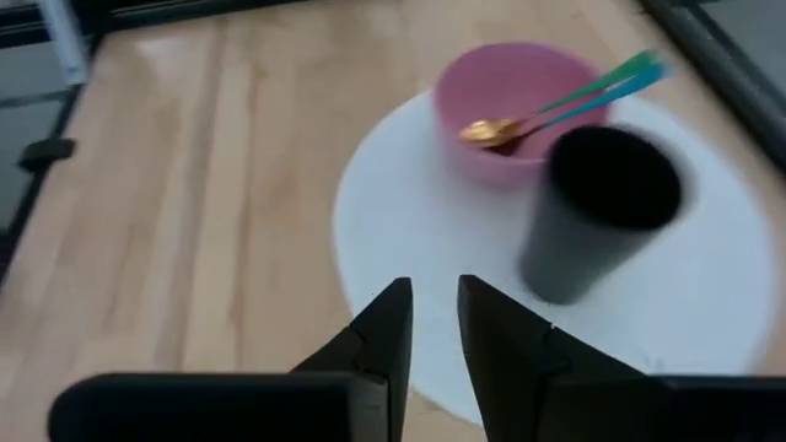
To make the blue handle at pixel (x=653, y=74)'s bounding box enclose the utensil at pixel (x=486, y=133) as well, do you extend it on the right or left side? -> left
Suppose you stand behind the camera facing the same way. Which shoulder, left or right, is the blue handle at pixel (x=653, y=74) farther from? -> left
